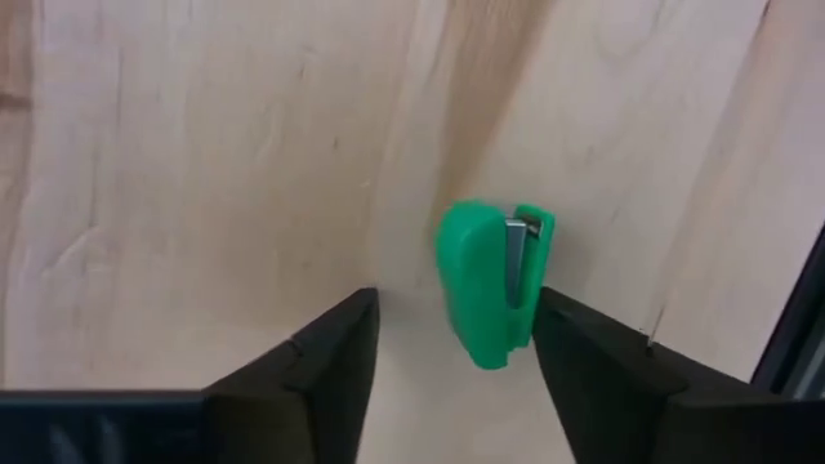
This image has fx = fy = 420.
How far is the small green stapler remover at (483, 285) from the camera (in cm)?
9.1
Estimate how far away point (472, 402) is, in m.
0.114
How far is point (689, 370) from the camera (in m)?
0.063
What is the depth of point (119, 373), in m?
0.091
